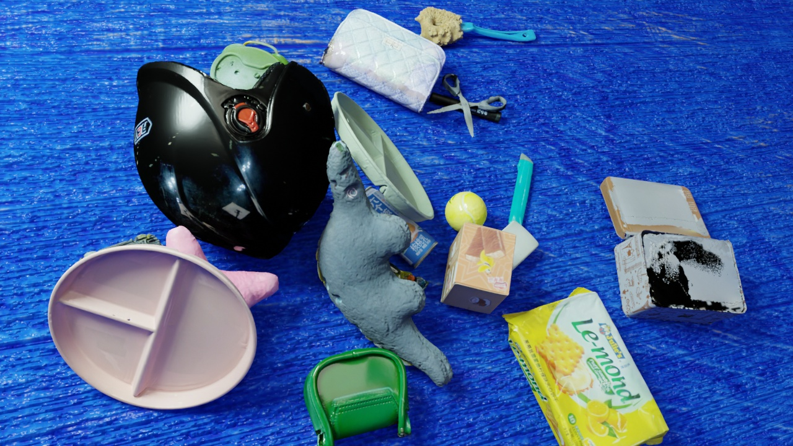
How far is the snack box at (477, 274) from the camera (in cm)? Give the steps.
Edge pixels: (487, 226), (470, 310)
Actual span across the line of sight ≈ 12.3 cm
Span in the image = √((487 − 470)² + (310 − 226)²) = 86 px
Focal length ≈ 570 px
Distance from the camera = focal length × actual span / span in the image = 570 × 12.3 / 86 = 81.5 cm
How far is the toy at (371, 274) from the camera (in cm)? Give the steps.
Edge pixels: (338, 141), (406, 364)
Actual span across the line of sight ≈ 31.4 cm
Span in the image = √((406 − 338)² + (364 − 141)²) = 233 px
Distance from the camera = focal length × actual span / span in the image = 570 × 31.4 / 233 = 76.8 cm
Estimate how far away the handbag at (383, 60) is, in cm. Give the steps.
Edge pixels: (334, 31), (435, 82)
Actual span across the line of sight ≈ 19.5 cm
Span in the image = √((435 − 334)² + (82 − 31)²) = 113 px
Distance from the camera = focal length × actual span / span in the image = 570 × 19.5 / 113 = 98.4 cm
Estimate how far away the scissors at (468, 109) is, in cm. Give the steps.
Edge pixels: (442, 78), (504, 107)
Actual span across the line of sight ≈ 11.9 cm
Span in the image = √((504 − 442)² + (107 − 78)²) = 68 px
Distance from the camera = focal length × actual span / span in the image = 570 × 11.9 / 68 = 99.8 cm
